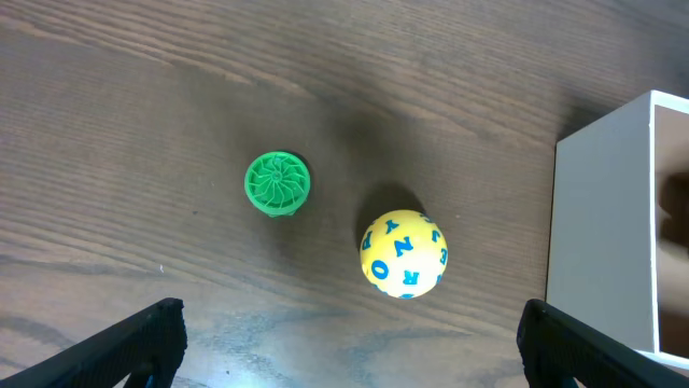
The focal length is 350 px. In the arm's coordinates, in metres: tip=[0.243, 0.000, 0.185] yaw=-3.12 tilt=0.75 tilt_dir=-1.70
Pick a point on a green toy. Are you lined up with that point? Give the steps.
Green toy: pixel (278, 177)
Where the gripper would land if lowered vertically: (310, 304)
Offset right in the picture ≈ -0.031 m
Offset up in the picture ≈ 0.097 m
Picture right, in the arm's axes = (cos(yaw), sin(yaw)) = (cos(-3.12), sin(-3.12)) = (-1.000, -0.022)
Picture up, in the arm's axes = (-sin(yaw), cos(yaw)) = (0.022, -1.000)
Move = offset right × picture right + offset up × picture up = -0.031 × (-1.000, -0.022) + 0.097 × (0.022, -1.000) = (0.033, -0.096) m
New position = tip + move = (0.243, 0.000) + (0.033, -0.096) = (0.276, -0.096) m
Length of the move = √(0.033² + (-0.096)²) = 0.102 m
Lined up (within 0.02 m)? 0.102 ≥ 0.02, so no
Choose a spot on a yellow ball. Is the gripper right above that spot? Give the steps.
Yellow ball: pixel (403, 251)
Where the gripper would land if lowered vertically: (310, 304)
Offset right in the picture ≈ 0.059 m
Offset up in the picture ≈ 0.036 m
Picture right, in the arm's axes = (cos(yaw), sin(yaw)) = (cos(-3.12), sin(-3.12)) = (-1.000, -0.022)
Picture up, in the arm's axes = (-sin(yaw), cos(yaw)) = (0.022, -1.000)
Move = offset right × picture right + offset up × picture up = 0.059 × (-1.000, -0.022) + 0.036 × (0.022, -1.000) = (-0.058, -0.037) m
New position = tip + move = (0.243, 0.000) + (-0.058, -0.037) = (0.185, -0.037) m
Length of the move = √((-0.058)² + (-0.037)²) = 0.069 m
Lined up (within 0.02 m)? 0.069 ≥ 0.02, so no
